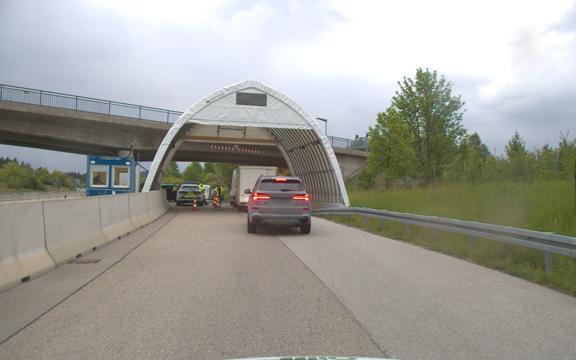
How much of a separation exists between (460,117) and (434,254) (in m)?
33.0

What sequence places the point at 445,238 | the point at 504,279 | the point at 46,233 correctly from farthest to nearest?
the point at 445,238 → the point at 46,233 → the point at 504,279

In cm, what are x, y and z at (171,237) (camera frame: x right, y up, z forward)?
(-342, -162, 1362)

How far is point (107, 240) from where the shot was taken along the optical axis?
11.9 meters

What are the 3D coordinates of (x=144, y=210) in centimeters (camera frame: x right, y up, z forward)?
(-551, -120, 1800)

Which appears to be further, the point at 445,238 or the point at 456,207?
the point at 456,207

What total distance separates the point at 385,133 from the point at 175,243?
2702 centimetres

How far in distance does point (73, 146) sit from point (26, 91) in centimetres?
926

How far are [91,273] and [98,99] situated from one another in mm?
32993

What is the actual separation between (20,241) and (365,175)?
132 feet

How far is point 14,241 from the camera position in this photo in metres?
7.33

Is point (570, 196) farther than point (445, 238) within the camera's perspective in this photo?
No

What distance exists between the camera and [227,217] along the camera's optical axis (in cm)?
2236

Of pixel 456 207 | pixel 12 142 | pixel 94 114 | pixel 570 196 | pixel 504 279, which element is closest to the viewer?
pixel 504 279

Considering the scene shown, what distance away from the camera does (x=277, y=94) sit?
2562 centimetres

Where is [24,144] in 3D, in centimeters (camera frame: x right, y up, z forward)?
(-2527, 289, 4565)

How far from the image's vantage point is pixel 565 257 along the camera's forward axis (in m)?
8.96

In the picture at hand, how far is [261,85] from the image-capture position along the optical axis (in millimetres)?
25446

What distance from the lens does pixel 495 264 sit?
921cm

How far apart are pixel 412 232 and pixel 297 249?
5500mm

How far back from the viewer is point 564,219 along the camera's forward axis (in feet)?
37.3

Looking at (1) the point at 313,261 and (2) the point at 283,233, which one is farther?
(2) the point at 283,233

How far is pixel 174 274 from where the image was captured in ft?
26.1
